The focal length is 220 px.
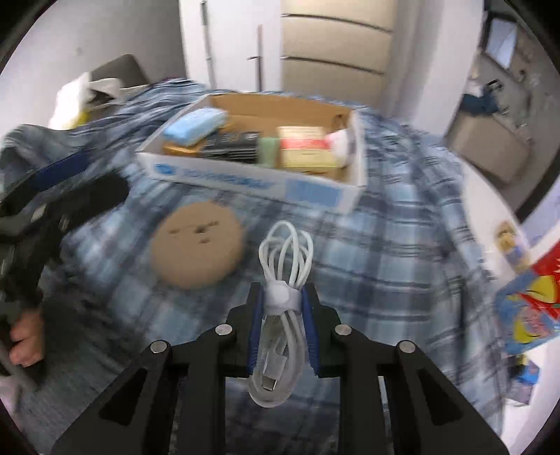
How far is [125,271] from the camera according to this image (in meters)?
0.16

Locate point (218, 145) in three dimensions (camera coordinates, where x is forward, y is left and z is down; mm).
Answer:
(208, 64, -94)

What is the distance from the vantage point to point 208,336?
2.86 inches

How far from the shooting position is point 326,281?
0.540ft

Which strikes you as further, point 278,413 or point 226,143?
point 226,143

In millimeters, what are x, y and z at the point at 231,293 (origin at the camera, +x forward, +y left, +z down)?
(156, 37, 45)

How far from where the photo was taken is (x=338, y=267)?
172mm

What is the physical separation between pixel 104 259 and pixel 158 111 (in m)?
0.30

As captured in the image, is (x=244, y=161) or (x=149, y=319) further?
(x=244, y=161)

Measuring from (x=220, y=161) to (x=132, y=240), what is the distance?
0.12m

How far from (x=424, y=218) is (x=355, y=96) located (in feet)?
3.26

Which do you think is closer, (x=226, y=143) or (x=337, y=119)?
(x=226, y=143)

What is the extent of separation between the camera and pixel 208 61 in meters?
1.23

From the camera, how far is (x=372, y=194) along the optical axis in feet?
0.73

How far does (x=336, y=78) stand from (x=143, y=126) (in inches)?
37.58

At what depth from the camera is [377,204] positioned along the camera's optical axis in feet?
0.70

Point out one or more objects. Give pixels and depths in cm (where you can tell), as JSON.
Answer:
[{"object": "dark packet", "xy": [232, 143], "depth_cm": 21.0}, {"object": "light blue sponge", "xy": [194, 124], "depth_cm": 21.1}, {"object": "coiled white cable", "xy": [285, 256]}, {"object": "box", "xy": [252, 180], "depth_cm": 19.1}]

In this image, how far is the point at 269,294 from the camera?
0.11 meters
